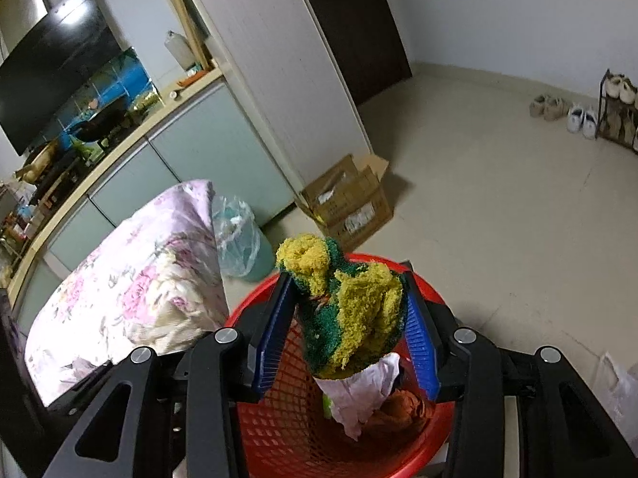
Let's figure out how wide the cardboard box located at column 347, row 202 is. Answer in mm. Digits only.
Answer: 308
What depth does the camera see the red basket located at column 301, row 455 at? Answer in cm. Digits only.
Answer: 20.2
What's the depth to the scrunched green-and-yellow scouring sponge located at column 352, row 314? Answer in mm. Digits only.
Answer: 102
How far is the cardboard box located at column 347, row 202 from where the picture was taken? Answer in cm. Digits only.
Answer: 102.8
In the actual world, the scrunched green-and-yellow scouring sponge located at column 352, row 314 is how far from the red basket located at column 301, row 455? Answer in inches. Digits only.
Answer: 8.7
